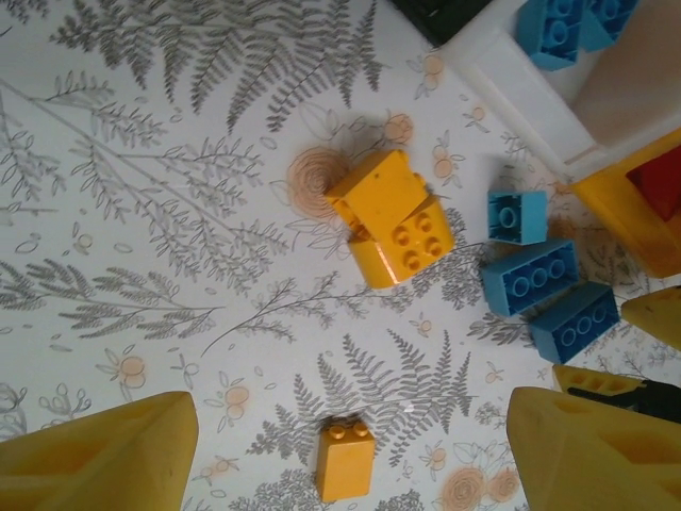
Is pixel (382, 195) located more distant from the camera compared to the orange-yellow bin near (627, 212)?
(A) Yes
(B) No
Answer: (B) No
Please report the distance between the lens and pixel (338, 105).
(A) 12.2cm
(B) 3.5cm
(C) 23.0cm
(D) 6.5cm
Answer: (C) 23.0cm
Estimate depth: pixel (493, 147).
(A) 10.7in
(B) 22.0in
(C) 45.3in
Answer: (A) 10.7in
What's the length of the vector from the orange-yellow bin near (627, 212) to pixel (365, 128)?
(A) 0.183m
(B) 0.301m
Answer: (A) 0.183m
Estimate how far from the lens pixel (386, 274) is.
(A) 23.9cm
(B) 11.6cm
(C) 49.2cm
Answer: (A) 23.9cm
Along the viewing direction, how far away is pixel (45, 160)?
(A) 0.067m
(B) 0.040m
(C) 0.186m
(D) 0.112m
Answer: (C) 0.186m
